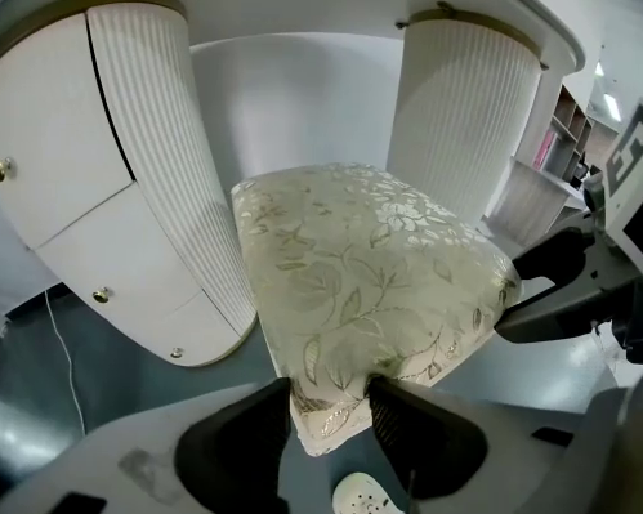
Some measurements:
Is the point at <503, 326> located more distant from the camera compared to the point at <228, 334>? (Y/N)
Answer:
N.
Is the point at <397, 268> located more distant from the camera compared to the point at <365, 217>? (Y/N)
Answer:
N.
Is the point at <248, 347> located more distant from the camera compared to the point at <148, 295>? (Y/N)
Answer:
Y.
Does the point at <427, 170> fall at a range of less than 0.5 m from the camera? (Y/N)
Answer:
Y.
